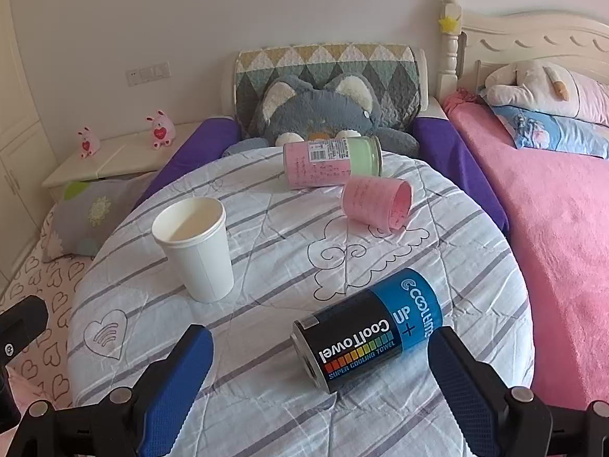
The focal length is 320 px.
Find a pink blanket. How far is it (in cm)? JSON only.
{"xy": [579, 207], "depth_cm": 62.0}
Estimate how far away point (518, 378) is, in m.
0.24
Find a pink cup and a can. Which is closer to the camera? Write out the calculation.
Pink cup: pixel (375, 201), depth ≈ 35.7 cm
Can: pixel (346, 339), depth ≈ 22.1 cm
Comparison: 22.1 < 35.7
Answer: can
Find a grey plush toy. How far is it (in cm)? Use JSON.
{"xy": [294, 111], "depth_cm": 96.3}
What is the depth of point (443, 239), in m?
0.37
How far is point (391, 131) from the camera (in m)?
0.94
